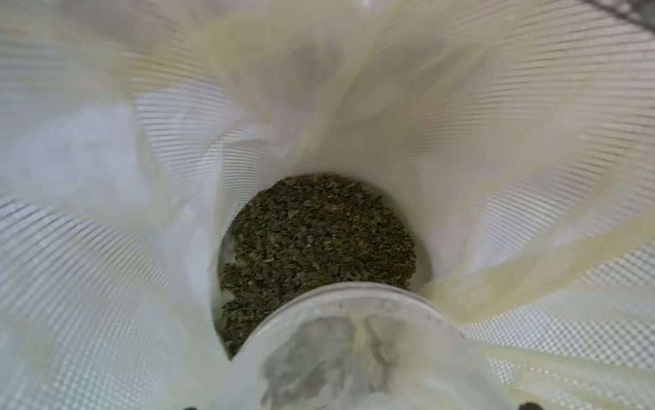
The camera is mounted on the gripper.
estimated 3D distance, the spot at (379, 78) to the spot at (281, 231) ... 185 mm
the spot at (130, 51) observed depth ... 151 mm
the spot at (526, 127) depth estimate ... 167 mm
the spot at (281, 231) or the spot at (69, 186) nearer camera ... the spot at (69, 186)
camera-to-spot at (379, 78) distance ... 207 mm
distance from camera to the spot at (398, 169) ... 274 mm
